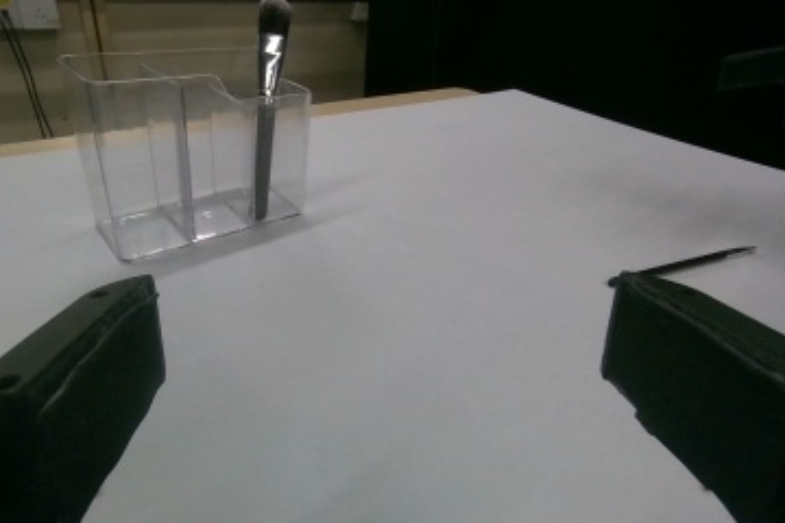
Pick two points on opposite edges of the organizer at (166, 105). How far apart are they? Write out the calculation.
Physical span ≈ 11.2 cm
Edge pixels: (179, 52), (219, 233)
Apparent span = √((219 − 179)² + (233 − 52)²) = 185 px
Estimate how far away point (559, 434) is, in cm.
19.8
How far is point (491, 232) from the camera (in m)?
0.34
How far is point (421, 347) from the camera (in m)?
0.24
